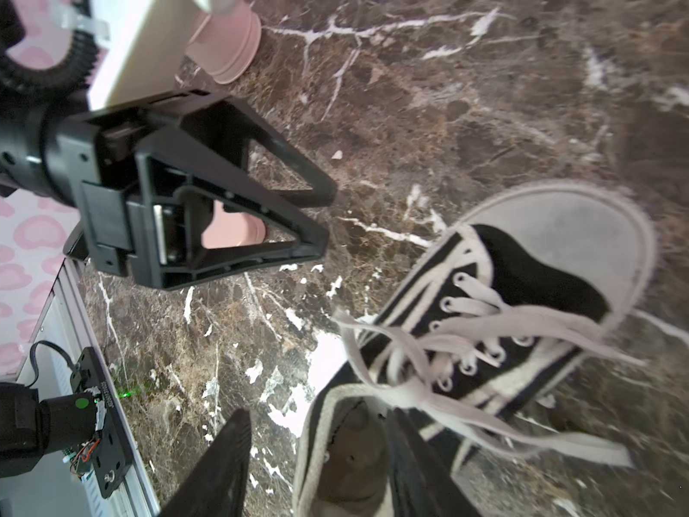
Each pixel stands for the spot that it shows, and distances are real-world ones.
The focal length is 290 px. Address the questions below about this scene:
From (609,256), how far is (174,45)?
0.727ft

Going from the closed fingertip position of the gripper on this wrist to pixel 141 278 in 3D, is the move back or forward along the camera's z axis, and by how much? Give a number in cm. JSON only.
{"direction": "forward", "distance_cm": 3.1}

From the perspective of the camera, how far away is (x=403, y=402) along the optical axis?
145mm

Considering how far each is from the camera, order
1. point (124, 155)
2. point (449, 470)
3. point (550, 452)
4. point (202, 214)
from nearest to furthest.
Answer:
1. point (124, 155)
2. point (202, 214)
3. point (449, 470)
4. point (550, 452)

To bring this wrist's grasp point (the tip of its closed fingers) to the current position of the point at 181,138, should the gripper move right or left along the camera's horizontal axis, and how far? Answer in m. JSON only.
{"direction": "left", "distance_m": 0.056}

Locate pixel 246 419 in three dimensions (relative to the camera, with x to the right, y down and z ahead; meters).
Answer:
(-0.030, 0.046, 0.086)

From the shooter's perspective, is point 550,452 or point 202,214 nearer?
point 202,214

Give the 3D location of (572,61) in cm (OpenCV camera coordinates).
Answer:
(14.8, -12.1, 20.5)

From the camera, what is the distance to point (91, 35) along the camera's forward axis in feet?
0.37

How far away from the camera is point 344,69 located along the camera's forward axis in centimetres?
28.7

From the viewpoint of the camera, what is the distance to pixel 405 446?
7.7 cm

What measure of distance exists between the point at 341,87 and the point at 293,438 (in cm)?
31.0

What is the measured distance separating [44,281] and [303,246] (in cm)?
69.9

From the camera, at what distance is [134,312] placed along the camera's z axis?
39.2 cm

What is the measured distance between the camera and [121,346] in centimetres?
39.5

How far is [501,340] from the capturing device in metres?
0.16

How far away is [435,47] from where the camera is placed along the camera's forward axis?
0.25 metres

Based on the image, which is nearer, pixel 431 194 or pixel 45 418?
pixel 431 194

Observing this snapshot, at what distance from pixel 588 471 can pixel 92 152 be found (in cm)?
27.4

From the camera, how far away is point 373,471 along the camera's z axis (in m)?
0.20

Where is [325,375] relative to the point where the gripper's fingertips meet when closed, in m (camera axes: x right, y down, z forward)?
(-0.007, 0.043, 0.153)

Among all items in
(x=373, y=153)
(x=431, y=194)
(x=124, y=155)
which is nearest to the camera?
(x=124, y=155)

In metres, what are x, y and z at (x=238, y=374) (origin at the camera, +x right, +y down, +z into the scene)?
(-0.109, 0.112, 0.288)

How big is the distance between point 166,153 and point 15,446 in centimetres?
41.3

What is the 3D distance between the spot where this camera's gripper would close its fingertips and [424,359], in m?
0.07

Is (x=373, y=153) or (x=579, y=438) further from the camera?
(x=373, y=153)

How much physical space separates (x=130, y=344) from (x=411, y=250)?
1.340 ft
